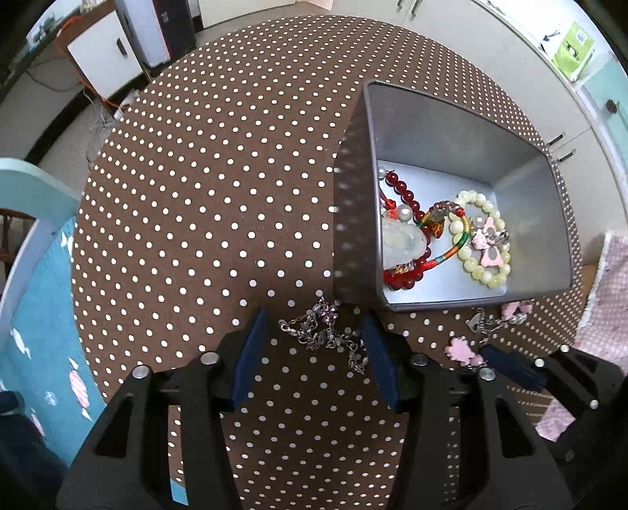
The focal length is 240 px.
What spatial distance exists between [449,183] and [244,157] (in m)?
0.16

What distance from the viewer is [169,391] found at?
0.203ft

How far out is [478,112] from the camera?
0.20m

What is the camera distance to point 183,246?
14.5 cm

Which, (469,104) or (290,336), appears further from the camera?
(469,104)

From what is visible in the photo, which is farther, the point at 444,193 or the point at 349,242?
the point at 444,193

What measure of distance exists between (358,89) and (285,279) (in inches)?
7.14

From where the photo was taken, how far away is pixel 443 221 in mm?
149

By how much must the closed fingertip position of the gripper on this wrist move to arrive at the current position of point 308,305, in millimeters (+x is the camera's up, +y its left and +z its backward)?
(3, 3, -16)

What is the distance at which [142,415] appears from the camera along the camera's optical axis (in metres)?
0.04

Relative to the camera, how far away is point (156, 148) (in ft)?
0.50

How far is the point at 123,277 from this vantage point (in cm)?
13.4

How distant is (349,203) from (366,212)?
0.03 metres

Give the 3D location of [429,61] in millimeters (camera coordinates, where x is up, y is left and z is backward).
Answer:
(251, -152, -212)

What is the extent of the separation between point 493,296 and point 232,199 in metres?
0.22

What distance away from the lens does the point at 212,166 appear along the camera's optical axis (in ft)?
0.51

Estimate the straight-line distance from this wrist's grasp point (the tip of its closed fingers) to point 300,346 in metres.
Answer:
0.03

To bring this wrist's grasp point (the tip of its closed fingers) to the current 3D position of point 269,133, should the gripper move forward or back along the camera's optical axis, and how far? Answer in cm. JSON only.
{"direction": "forward", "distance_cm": 3.4}

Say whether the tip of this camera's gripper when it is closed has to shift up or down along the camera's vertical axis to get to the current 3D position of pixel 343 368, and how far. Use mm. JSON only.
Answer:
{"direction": "down", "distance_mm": 38}

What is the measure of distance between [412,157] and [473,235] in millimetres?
80

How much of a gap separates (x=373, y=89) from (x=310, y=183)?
3.13 inches

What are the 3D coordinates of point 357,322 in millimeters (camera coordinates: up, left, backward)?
(-43, -28, -148)

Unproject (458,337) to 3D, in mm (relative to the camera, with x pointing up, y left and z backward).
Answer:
(-64, -111, -153)

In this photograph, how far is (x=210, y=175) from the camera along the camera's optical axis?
15.4cm

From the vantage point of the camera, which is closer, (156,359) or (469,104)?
(156,359)
